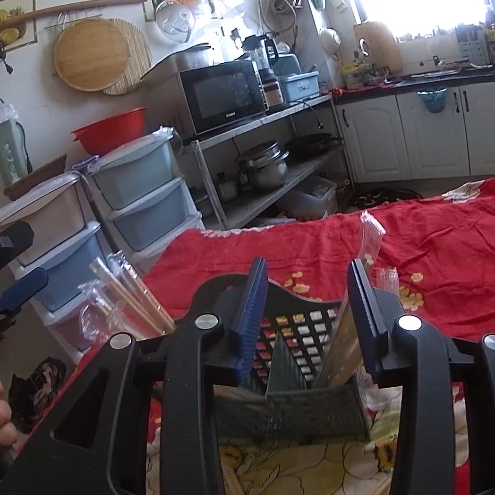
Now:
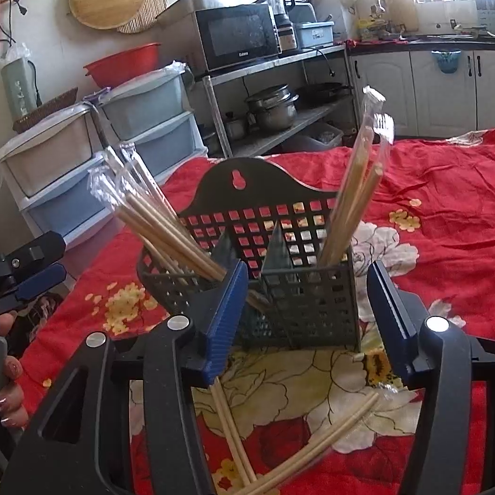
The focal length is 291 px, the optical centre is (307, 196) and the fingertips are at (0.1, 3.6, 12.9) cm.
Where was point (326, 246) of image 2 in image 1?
[329, 359]
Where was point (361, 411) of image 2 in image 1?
out of view
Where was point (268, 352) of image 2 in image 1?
[280, 446]
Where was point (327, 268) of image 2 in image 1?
[333, 390]
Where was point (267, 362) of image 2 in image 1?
[280, 457]
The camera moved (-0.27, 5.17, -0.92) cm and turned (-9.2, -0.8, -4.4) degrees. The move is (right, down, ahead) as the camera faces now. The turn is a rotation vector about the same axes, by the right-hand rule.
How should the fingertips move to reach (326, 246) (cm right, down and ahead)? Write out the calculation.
In image 1: (329, 359)
Lens distortion: too large to triangulate
Estimated depth ≈ 18.2 cm
Right of the camera = (x − centre x) × depth / focal length = (326 − 307) × 18.2 / 291 = 1.2 cm
Down from the camera = (y − centre y) × depth / focal length = (246 − 196) × 18.2 / 291 = 3.1 cm
From the fingertips = (right, down, depth) − fingertips = (1.2, 3.1, 18.2) − (0.1, 3.6, 12.9) = (1.1, -0.5, 5.3) cm
Would the fingertips close on that exact spot? no
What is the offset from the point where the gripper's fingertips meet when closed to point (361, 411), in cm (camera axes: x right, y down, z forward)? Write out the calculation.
In image 1: out of view, so can't triangulate
Estimated depth ≈ 17.0 cm
Right of the camera ≈ 4.1 cm
Down from the camera ≈ 16.1 cm
From the fingertips = (right, down, depth) − fingertips = (4.1, 16.1, 17.0) − (0.1, 3.6, 12.9) = (4.0, 12.5, 4.1) cm
Would the fingertips close on that exact spot? no
